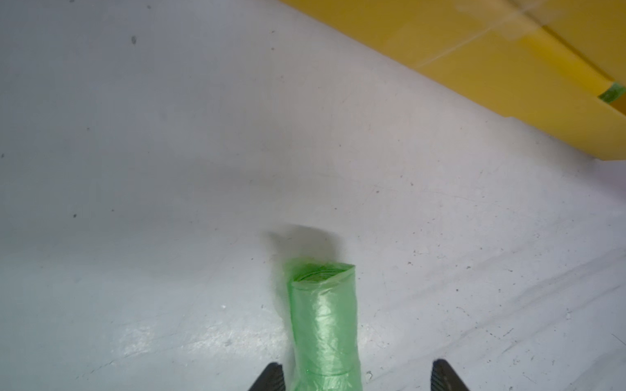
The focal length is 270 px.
<question>The surface at [513, 254] vs the surface at [122, 177]: is the first one farther from the camera? Write 1 for yes and 0 for no.</question>
<answer>1</answer>
<question>Going by depth from the camera, is the surface at [126, 179] the nearer one relative to the surface at [537, 199]? Write 1 for yes and 0 for no.</question>
<answer>1</answer>
<question>distance from camera to the surface at [62, 358]?</question>
<answer>About 14.2 cm.</answer>
<question>What's the depth of the surface at [131, 10] in this frame?</question>
<answer>About 14.3 cm.</answer>
<question>Give me the range from the camera to the surface at [26, 360].</question>
<answer>About 13.9 cm.</answer>
